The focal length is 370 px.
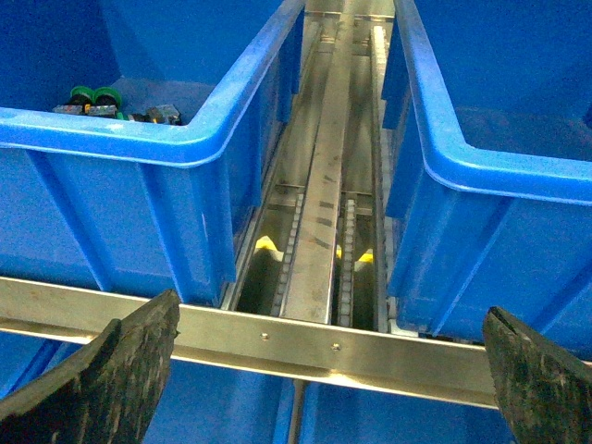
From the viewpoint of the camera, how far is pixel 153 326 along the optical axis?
87 mm

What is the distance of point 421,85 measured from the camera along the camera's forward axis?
230 millimetres

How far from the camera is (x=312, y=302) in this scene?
29.5 centimetres

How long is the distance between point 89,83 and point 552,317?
642mm

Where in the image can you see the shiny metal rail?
[277, 336]

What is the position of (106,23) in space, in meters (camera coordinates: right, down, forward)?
(-0.296, -0.317, 0.572)

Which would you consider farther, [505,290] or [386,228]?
[386,228]

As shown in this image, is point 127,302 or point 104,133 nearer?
point 104,133

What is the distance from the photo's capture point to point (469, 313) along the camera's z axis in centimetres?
25.7

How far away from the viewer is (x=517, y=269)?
0.709ft

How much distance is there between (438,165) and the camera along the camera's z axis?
0.577 feet

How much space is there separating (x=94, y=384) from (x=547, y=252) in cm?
22.2

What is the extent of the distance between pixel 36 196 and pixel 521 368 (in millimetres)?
261

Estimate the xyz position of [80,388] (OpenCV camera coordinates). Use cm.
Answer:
(-4.0, 3.0, 6.7)

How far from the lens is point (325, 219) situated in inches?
14.39

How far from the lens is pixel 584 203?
16.7 cm

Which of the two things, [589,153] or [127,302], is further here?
[589,153]

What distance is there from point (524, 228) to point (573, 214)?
2.2 cm
